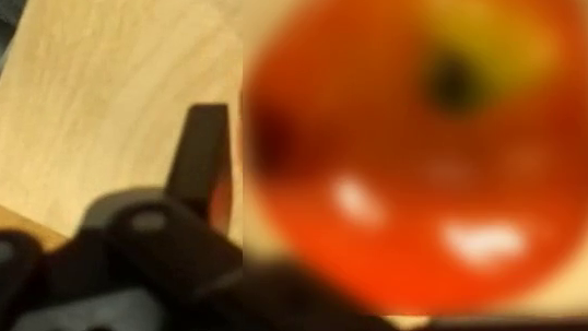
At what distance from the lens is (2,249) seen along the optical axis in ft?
0.348

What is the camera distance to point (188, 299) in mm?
102

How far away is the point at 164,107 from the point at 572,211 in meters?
0.132

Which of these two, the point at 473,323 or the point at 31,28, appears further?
the point at 31,28

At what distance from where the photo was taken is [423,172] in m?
0.138

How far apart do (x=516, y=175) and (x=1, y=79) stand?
0.167 metres

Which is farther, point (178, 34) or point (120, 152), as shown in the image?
point (120, 152)

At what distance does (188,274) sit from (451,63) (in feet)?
0.209

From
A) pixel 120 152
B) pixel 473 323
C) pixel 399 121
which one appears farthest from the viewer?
pixel 120 152

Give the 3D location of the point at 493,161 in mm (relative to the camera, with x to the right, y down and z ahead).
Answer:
(35, -1, 138)

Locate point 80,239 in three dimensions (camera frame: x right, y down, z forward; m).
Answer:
(-0.031, 0.010, 0.118)

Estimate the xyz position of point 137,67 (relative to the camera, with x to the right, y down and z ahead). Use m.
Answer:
(-0.045, -0.028, 0.230)

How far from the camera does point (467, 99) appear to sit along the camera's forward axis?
0.139m

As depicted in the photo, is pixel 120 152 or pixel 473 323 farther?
pixel 120 152

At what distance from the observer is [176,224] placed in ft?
0.369

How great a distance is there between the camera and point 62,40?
22.9 centimetres

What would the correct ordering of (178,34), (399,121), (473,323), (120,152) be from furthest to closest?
(120,152), (178,34), (399,121), (473,323)

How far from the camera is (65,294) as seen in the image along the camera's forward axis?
109 millimetres

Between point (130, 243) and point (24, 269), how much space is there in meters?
0.015

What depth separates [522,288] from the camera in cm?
15.6

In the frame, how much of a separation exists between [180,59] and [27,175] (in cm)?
8.9

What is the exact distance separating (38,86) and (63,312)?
0.496ft

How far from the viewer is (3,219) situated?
598 mm
